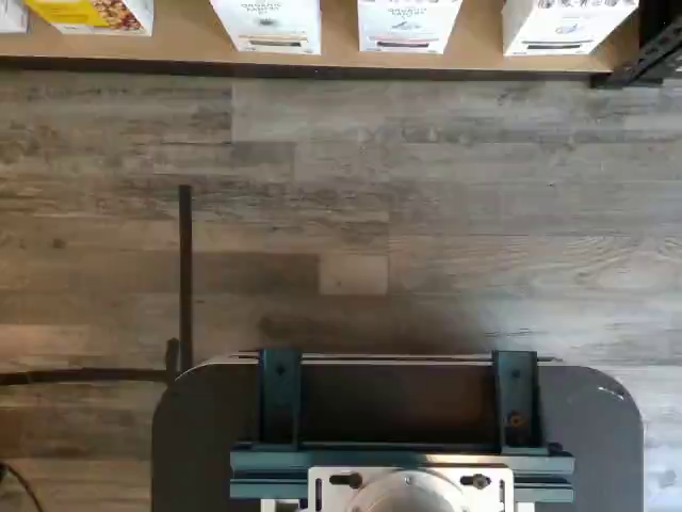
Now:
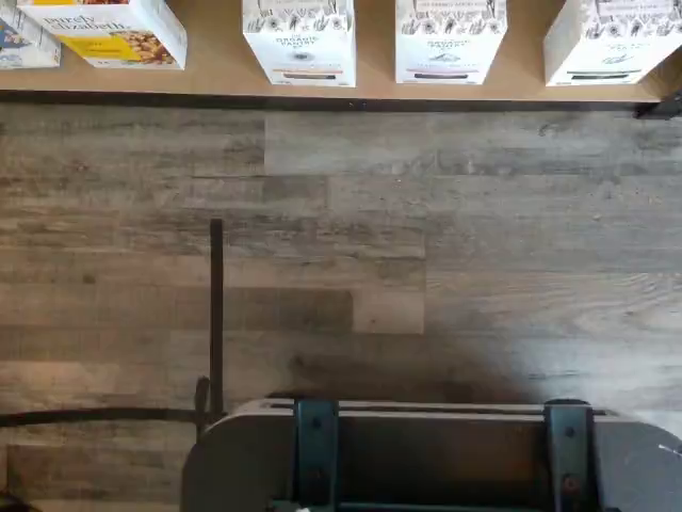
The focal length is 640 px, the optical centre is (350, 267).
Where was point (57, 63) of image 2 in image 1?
[24, 28]
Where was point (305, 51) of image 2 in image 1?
[270, 17]
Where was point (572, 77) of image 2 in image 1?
[528, 46]
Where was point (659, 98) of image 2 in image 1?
[610, 68]
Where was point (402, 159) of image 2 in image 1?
[367, 127]
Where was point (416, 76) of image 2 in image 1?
[378, 44]
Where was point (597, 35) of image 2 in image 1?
[549, 5]
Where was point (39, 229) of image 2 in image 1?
[9, 195]
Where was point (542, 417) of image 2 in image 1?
[491, 362]
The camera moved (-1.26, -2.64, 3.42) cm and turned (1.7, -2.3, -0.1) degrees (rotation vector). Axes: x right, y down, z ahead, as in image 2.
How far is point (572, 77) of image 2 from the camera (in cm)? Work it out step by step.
Match in image 1: (528, 46)
Lens distortion: small
With the camera's turn undone = (528, 46) rotated by (-1.7, 2.3, 0.1) degrees = (554, 65)
Parallax in x = 554 − 572 = -18 px
Pixels from centre = 554 − 350 = 204 px
Depth = (focal length × move right − pixels from centre × move ahead) ÷ parallax = (640 × (-1.26) − 204 × 3.42) ÷ (-18) = (-806.4 − 697.68) ÷ (-18) = -1504.08 ÷ (-18) = 83.6 cm
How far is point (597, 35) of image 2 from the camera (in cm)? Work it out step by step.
Match in image 1: (549, 5)
Lens distortion: small
With the camera's turn undone = (549, 5) rotated by (-1.7, 2.3, 0.1) degrees = (575, 24)
Parallax in x = 575 − 597 = -22 px
Pixels from centre = 575 − 350 = 225 px
Depth = (focal length × move right − pixels from centre × move ahead) ÷ parallax = (640 × (-1.26) − 225 × 3.42) ÷ (-22) = (-806.4 − 769.5) ÷ (-22) = -1575.9 ÷ (-22) = 71.6 cm
